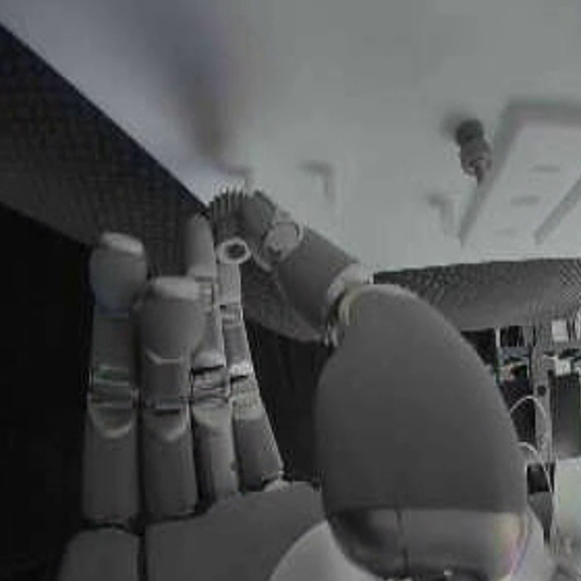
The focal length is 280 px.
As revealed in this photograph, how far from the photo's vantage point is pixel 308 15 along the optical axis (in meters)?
0.072

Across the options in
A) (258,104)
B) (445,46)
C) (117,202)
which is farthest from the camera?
(117,202)

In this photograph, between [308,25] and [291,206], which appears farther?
[291,206]

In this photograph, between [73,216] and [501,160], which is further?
[73,216]

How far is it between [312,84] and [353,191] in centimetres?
6.8

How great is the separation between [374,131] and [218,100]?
0.066 m

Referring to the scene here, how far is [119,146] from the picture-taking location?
0.120 m

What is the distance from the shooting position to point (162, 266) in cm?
26.6

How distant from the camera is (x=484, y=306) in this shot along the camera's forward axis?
1.236 ft

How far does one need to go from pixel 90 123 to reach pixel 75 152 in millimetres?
25

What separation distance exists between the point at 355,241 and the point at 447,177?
0.283 feet

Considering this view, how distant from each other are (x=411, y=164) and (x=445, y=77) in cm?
4.8

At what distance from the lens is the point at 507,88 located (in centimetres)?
8.0

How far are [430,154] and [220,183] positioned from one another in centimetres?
11.0

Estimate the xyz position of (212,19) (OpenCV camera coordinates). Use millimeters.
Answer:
(-24, -69, 72)

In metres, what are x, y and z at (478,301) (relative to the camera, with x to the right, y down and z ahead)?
(0.276, 0.008, 0.359)

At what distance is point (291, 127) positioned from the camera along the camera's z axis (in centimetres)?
11.6

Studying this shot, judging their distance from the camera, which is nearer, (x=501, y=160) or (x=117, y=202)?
(x=501, y=160)

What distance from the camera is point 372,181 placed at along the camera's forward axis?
146 millimetres

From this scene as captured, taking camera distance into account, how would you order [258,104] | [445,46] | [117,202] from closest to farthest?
[445,46], [258,104], [117,202]

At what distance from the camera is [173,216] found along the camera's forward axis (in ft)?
0.611

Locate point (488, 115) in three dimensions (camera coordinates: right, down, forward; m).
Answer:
(0.083, -0.061, 0.094)

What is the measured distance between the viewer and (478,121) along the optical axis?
0.098 m
